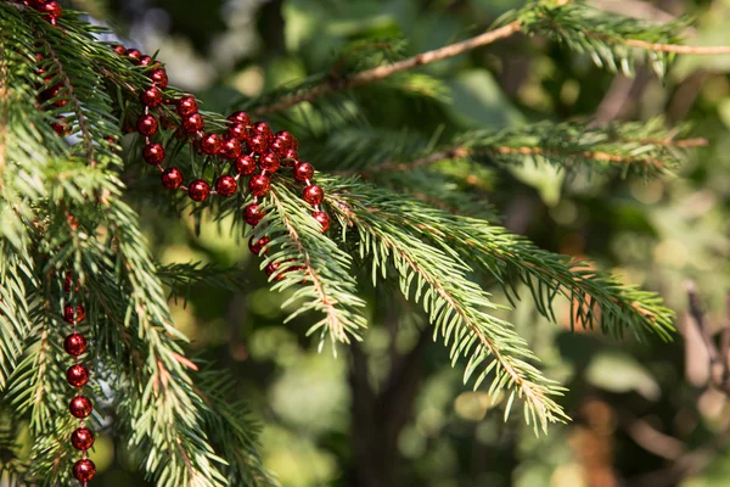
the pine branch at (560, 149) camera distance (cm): 42.5
